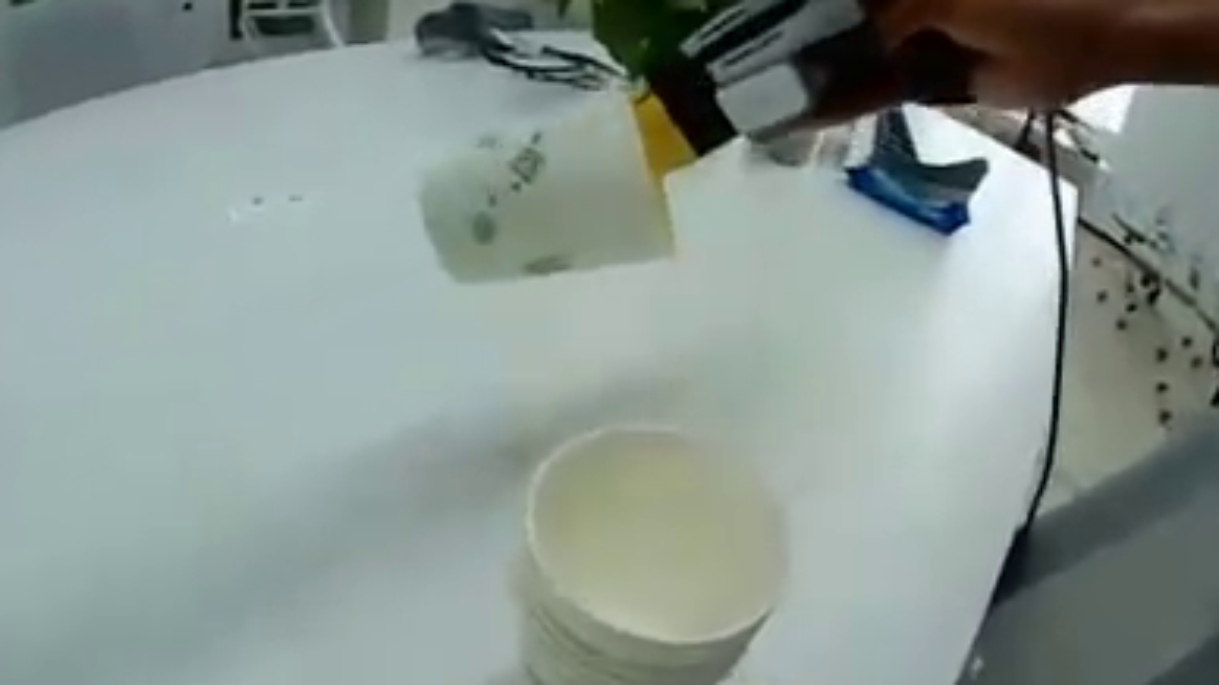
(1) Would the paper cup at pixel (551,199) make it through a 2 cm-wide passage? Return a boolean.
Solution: False
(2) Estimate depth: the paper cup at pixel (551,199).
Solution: 23.2 cm.
